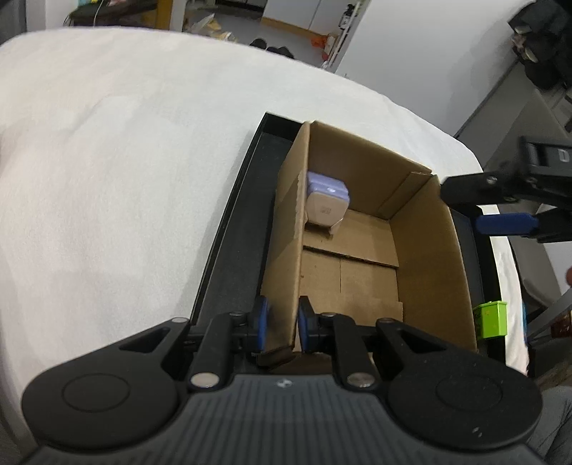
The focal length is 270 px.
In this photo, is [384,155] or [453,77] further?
[453,77]

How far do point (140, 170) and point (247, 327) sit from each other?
25.8 centimetres

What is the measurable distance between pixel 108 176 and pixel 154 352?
0.902 ft

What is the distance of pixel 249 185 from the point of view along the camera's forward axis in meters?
0.302

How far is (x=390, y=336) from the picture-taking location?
0.269ft

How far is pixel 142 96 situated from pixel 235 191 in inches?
10.94

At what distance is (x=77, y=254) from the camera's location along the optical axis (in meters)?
0.206

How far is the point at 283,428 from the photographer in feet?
0.146

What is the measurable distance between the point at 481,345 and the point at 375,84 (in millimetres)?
1597

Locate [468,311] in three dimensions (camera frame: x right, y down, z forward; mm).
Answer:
(152, 58, 174)

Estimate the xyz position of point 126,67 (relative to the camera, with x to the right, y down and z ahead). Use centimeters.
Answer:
(-32.9, -36.3, 39.5)

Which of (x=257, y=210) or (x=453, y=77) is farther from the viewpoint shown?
(x=453, y=77)

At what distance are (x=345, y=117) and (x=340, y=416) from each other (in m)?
0.527

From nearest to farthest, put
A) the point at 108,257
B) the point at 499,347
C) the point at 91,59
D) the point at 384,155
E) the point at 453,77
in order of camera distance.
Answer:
the point at 108,257
the point at 384,155
the point at 499,347
the point at 91,59
the point at 453,77

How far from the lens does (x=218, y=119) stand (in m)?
0.361

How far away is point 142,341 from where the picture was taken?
0.077 meters

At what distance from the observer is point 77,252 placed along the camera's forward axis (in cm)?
20.7

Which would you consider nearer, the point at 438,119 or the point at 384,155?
the point at 384,155

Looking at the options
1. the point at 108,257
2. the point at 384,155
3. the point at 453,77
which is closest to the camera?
the point at 108,257

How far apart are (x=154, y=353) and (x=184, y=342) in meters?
0.019

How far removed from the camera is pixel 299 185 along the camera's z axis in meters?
0.183

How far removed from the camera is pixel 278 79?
0.491 m

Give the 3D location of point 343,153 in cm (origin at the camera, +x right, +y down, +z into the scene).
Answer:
(6.0, -8.8, 25.3)
